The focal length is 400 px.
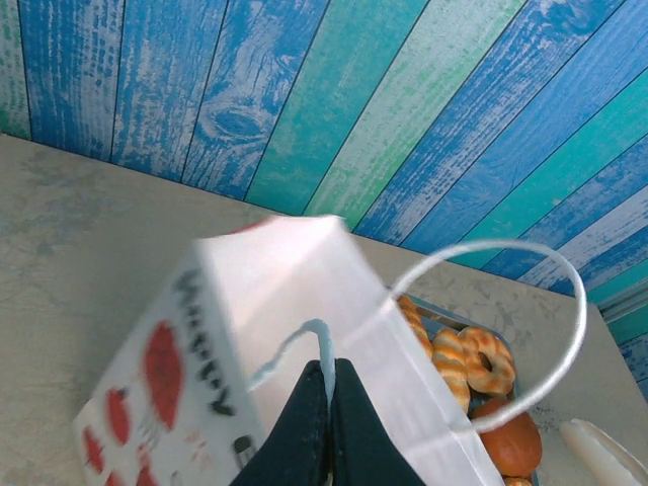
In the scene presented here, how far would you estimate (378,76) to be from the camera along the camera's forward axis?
0.473 m

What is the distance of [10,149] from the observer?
0.472 meters

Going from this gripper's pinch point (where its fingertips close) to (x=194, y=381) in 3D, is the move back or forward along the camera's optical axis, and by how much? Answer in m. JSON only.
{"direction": "forward", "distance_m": 0.089}

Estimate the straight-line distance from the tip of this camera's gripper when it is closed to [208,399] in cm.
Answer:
10.5

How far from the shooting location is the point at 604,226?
0.694m

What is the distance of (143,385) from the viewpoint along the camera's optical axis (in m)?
0.219

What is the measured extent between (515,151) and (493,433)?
1.257 feet

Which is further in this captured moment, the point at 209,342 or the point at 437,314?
the point at 437,314

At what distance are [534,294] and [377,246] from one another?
14.27 inches

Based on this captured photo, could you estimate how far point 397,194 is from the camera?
61.9cm

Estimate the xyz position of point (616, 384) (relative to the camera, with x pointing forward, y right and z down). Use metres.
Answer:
(0.724, 0.538, 0.261)

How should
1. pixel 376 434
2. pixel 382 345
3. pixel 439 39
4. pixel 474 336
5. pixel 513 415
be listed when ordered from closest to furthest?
pixel 376 434 → pixel 382 345 → pixel 439 39 → pixel 513 415 → pixel 474 336

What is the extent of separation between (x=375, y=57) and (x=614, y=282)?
0.734 metres

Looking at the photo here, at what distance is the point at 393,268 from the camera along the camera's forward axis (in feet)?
2.130

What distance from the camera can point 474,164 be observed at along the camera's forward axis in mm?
580

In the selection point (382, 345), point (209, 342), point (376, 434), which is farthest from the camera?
point (382, 345)

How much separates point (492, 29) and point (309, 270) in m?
0.370

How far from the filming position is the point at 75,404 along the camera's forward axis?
0.353m

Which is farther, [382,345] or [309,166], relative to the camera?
[309,166]

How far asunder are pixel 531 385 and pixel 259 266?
0.579 meters

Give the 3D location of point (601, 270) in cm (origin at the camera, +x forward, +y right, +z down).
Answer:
(79.6, 56.2, 5.6)

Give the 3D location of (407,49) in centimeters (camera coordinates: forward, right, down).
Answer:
(44.9, 9.3, -22.2)

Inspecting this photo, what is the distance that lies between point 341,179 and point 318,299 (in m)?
0.367

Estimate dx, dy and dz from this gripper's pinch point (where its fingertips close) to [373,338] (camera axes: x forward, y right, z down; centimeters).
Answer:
(14.1, 2.8, 2.4)

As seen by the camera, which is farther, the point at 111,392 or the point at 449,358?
the point at 449,358

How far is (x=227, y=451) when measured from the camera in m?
0.166

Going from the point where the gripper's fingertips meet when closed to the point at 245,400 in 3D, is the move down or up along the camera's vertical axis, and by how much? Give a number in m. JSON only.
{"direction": "down", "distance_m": 0.031}
